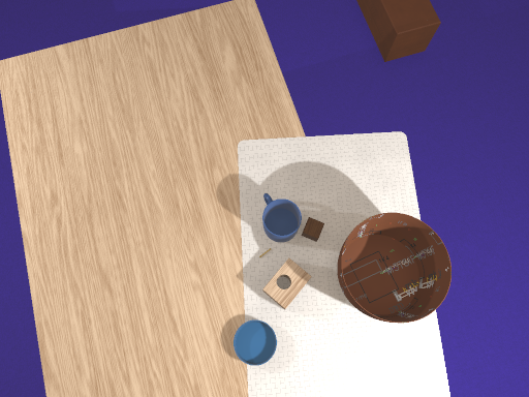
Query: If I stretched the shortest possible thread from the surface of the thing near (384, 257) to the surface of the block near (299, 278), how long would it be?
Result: 5 cm
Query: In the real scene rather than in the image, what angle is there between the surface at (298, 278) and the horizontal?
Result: 0°
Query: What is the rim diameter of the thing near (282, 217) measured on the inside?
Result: 8 cm
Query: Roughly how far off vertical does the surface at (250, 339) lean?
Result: 90°
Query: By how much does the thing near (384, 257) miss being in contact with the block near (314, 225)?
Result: 5 cm
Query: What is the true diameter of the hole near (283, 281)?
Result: 3 cm
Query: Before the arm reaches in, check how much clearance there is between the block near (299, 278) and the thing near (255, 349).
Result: 5 cm
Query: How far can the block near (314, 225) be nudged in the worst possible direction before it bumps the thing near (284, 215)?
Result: 1 cm
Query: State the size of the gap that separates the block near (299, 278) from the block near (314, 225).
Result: 6 cm
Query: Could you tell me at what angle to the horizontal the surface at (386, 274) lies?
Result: 0°
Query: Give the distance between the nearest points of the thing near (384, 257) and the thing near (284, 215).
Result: 10 cm
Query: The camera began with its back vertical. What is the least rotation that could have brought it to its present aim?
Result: 73°
